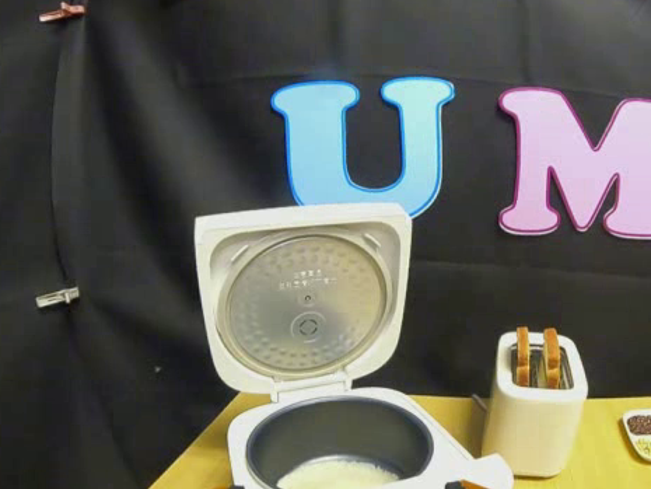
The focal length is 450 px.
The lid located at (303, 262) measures 236 mm across.
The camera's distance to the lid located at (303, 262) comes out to 478 mm.
